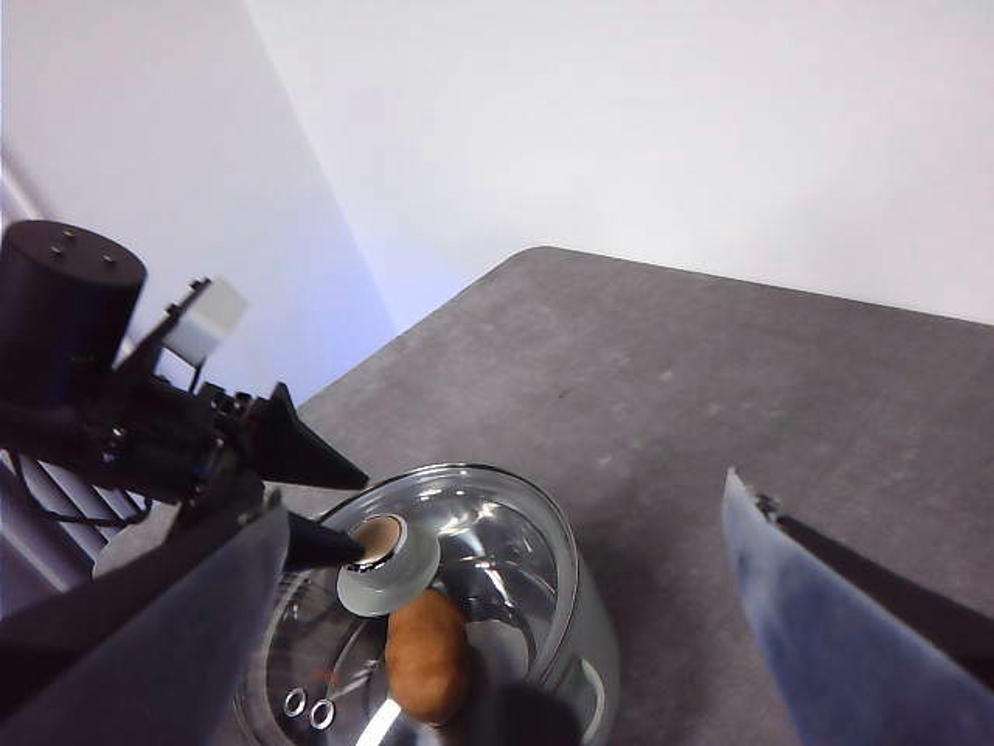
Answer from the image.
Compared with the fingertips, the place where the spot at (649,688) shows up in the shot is lower.
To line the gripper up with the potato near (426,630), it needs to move 5.5 centimeters to the left.
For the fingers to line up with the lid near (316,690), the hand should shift 13.4 centimeters to the left.
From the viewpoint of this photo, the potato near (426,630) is 47.4 centimeters away.
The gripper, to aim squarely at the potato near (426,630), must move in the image down.
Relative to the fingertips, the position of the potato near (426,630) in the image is lower.
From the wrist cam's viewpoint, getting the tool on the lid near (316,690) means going down.
